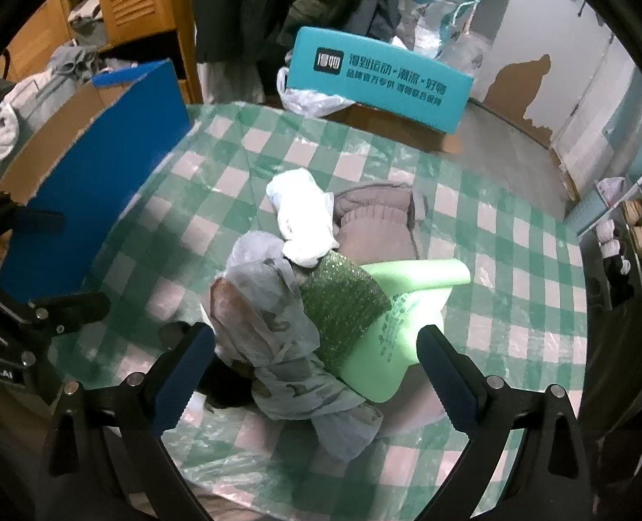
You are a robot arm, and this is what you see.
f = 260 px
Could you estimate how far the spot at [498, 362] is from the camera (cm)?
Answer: 20.1 centimetres from the camera.
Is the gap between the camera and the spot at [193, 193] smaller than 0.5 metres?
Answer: yes
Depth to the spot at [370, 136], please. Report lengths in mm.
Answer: About 278 millimetres.
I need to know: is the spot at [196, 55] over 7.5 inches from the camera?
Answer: yes
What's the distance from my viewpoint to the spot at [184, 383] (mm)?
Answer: Depth: 75 millimetres.
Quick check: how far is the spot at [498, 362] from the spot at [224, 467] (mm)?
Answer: roughly 265 millimetres
